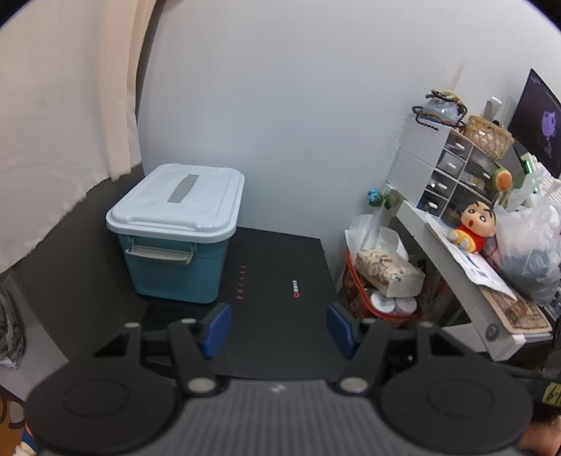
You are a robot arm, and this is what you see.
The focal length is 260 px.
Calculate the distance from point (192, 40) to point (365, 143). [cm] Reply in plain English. The direct distance between point (192, 40) and point (365, 143) works out to 46.3 centimeters.
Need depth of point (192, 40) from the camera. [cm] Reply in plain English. Along the camera's viewing axis, point (192, 40) is 40.8 centimeters out.
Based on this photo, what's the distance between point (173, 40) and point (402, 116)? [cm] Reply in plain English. The straight-line distance between point (173, 40) and point (402, 116) is 55.4 centimeters.
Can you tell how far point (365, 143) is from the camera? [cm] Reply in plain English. Seen from the camera, point (365, 143) lies at a depth of 54.8 centimeters.
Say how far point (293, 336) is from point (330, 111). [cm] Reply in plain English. Going straight from point (293, 336) to point (330, 111) covers 46.7 centimeters.
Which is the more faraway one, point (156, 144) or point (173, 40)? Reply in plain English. Of the two, point (156, 144) and point (173, 40), the farther is point (156, 144).
